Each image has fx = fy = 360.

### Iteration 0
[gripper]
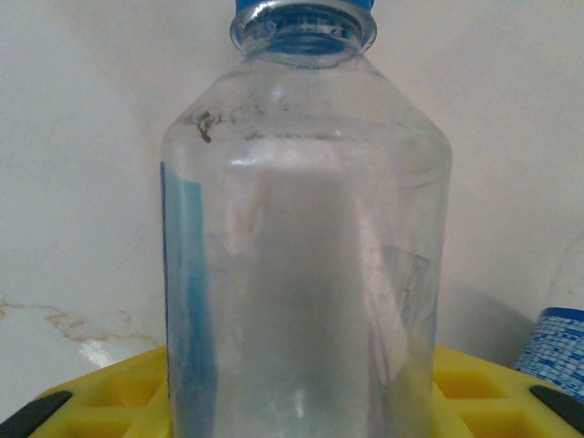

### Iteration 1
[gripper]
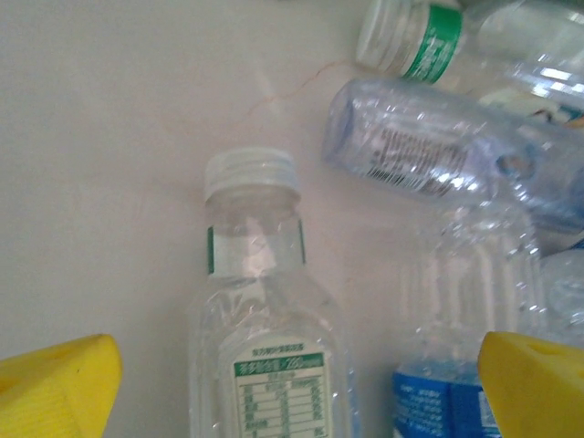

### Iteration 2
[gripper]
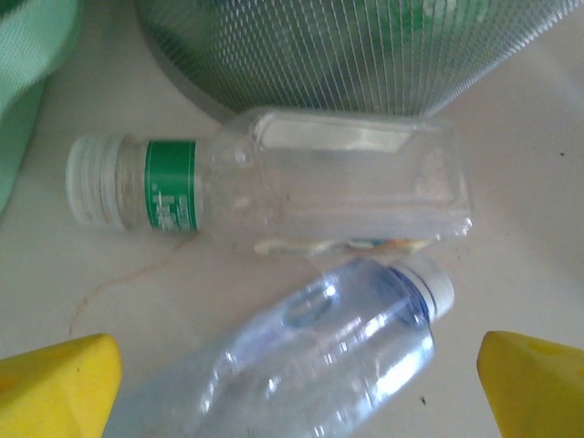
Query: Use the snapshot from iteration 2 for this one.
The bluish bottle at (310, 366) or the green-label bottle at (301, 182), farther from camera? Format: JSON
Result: {"result": "bluish bottle"}
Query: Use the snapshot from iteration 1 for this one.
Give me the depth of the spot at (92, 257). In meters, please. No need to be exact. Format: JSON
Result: {"result_m": 0.16}
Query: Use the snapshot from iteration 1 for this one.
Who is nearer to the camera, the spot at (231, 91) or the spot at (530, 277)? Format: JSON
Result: {"result": "spot at (530, 277)"}
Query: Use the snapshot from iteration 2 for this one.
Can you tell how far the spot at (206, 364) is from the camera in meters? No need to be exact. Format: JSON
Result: {"result_m": 0.16}
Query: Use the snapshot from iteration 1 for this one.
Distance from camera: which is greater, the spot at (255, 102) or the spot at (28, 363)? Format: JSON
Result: {"result": "spot at (255, 102)"}
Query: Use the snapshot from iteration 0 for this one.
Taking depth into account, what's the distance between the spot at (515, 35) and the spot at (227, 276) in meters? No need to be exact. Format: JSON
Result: {"result_m": 0.14}
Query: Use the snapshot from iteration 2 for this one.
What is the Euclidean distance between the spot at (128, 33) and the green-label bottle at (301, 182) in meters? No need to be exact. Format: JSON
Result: {"result_m": 0.14}
